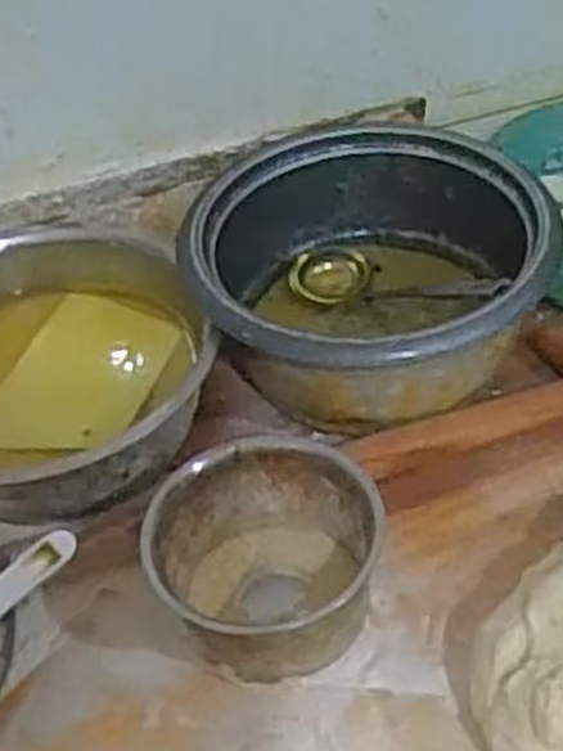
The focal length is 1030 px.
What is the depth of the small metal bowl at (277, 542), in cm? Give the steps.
Edge pixels: (138, 541), (384, 541)
Actual size ≈ 14.4 cm
Size in pixels = 384 − 138 = 246 px
Depth = focal length × actual size ÷ size in pixels = 1030 × 14.4 ÷ 246 = 60.3 cm
